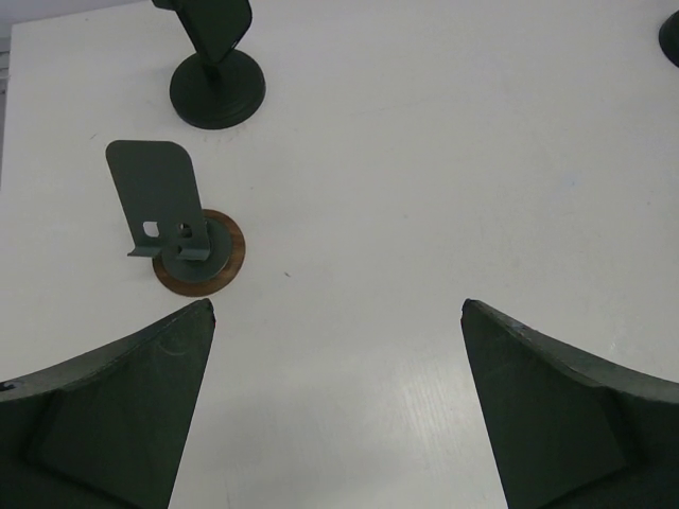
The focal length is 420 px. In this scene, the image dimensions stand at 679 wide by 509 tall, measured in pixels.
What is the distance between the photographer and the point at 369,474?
345mm

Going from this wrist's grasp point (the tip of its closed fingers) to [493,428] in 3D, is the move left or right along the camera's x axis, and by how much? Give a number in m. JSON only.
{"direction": "right", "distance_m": 0.046}

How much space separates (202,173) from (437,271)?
27.2 centimetres

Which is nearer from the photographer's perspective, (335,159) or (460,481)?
(460,481)

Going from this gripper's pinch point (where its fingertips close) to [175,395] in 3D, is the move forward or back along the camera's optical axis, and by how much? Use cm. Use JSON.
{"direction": "back", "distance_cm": 3.5}

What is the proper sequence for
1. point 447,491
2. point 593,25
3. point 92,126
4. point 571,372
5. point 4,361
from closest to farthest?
point 571,372
point 447,491
point 4,361
point 92,126
point 593,25

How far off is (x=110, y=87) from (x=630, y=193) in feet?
1.98

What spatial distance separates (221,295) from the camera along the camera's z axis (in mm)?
404

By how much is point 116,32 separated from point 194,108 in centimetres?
19.1

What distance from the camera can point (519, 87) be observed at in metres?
0.48

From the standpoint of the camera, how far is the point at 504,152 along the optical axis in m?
0.45

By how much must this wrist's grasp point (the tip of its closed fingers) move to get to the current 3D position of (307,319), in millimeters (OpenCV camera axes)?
(-31, 38, 243)

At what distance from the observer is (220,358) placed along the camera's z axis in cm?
38.2

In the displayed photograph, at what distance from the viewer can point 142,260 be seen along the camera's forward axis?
41.9 cm

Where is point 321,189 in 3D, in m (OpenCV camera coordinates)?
(-0.021, -0.076, 0.442)

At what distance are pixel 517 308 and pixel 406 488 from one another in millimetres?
188

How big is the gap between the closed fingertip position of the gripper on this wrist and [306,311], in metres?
0.25

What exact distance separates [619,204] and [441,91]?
22.7 centimetres

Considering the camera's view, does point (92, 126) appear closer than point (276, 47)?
Yes

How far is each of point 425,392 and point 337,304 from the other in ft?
0.37

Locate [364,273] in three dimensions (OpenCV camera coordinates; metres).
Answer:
(0.022, 0.012, 0.408)

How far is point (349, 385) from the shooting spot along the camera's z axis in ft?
1.22

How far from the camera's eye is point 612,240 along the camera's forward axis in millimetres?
412

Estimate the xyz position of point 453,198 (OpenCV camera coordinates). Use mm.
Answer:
(116, -65, 433)

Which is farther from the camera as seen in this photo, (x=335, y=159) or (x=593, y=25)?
(x=593, y=25)

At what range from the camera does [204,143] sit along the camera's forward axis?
18.40 inches

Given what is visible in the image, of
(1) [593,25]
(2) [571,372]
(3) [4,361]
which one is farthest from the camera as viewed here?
(1) [593,25]
